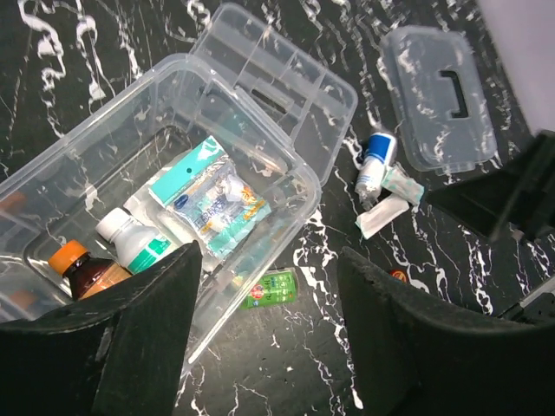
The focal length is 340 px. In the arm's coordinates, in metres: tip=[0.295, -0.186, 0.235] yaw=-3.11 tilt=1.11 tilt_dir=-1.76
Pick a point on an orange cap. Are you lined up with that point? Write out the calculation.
Orange cap: at (67, 256)
Spot straight below the gripper: (185, 266)
Offset right in the picture: about -0.103 m
Offset up in the picture: about 0.005 m
Picture right, in the arm's axes = (cos(yaw), sin(yaw)) = (cos(-3.11), sin(-3.11)) = (-1.000, -0.032)
Picture up, in the arm's axes = (-sin(yaw), cos(yaw)) = (0.032, -1.000)
Move = offset right * picture right + offset up * picture up = -0.103 * (-1.000, -0.032) + 0.005 * (0.032, -1.000) = (0.103, -0.002) m
Goal = tip + move = (0.295, -0.186) + (0.103, -0.002) = (0.398, -0.188) m
Distance to move = sqrt(0.103^2 + (-0.002)^2) = 0.103 m
Lined up (within 0.02 m)? 0.103 >= 0.02, so no
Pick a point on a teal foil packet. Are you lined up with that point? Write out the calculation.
Teal foil packet: at (213, 199)
Spot straight below the gripper: (185, 266)
Offset right in the picture: about 0.016 m
Offset up in the picture: about 0.063 m
Picture right, in the arm's axes = (cos(yaw), sin(yaw)) = (cos(-3.11), sin(-3.11)) = (-1.000, -0.032)
Picture up, in the arm's axes = (-sin(yaw), cos(yaw)) = (0.032, -1.000)
Move = offset right * picture right + offset up * picture up = 0.016 * (-1.000, -0.032) + 0.063 * (0.032, -1.000) = (-0.014, -0.064) m
Goal = tip + move = (0.295, -0.186) + (-0.014, -0.064) = (0.281, -0.250) m
Distance to move = sqrt((-0.014)^2 + (-0.064)^2) = 0.066 m
Lined up (within 0.02 m)? 0.066 >= 0.02, so no
